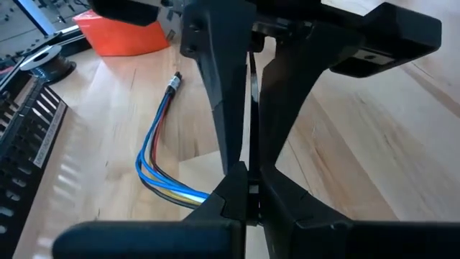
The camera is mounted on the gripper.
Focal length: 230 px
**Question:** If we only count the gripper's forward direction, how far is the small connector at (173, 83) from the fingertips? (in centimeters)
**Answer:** 17.9

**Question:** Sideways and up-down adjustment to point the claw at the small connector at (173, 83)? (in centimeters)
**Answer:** left by 7.9 / up by 1.6

